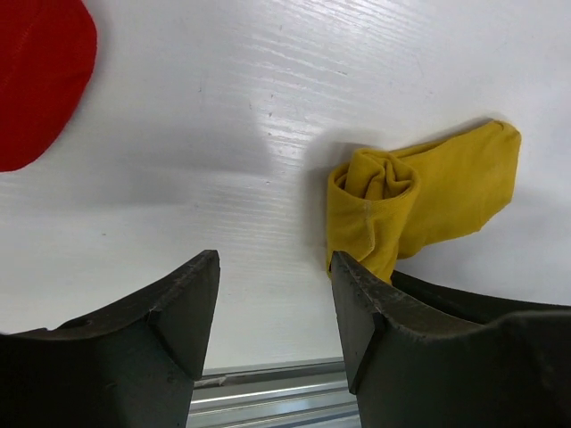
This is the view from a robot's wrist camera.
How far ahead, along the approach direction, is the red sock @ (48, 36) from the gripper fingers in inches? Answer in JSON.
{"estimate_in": 1.3}

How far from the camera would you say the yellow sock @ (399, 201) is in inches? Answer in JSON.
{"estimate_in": 6.5}

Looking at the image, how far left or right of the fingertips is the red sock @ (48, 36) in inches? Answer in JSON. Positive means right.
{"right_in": -2.8}

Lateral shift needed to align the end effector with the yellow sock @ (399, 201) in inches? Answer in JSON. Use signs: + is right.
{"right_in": 2.3}

